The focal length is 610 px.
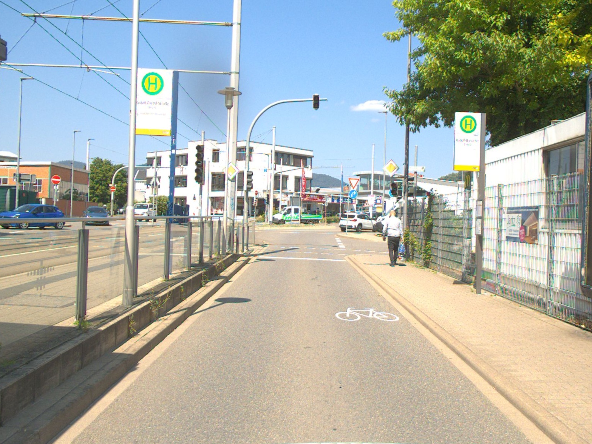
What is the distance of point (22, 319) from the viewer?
6.43 m

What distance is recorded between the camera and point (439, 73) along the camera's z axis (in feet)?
51.0

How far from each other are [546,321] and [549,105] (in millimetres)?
9004

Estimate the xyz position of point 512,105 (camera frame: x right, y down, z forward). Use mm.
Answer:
(6199, -3188, 17226)

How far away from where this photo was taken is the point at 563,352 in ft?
21.6

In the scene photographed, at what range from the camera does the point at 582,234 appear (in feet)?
27.1

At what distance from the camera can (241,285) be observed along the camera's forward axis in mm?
13246

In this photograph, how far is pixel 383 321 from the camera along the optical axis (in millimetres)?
8991

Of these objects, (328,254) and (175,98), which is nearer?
(175,98)

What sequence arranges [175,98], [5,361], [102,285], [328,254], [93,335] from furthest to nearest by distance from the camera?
[328,254]
[175,98]
[102,285]
[93,335]
[5,361]

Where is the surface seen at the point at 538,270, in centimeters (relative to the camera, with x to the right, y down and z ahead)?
(446, 85, 1106)

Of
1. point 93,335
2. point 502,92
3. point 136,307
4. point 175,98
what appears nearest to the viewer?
point 93,335

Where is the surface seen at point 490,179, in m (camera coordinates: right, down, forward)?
(4.56, -0.95, 14.15)

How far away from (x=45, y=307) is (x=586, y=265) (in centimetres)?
680

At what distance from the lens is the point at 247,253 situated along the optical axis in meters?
22.6

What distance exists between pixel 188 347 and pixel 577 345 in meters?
4.49

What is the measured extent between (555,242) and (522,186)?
10.2 feet

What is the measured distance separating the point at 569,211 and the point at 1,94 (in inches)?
293

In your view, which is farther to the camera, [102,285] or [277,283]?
[277,283]

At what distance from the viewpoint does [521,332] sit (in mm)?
7731

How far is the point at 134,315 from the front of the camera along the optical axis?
7176 mm

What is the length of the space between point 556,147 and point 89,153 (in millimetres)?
77625
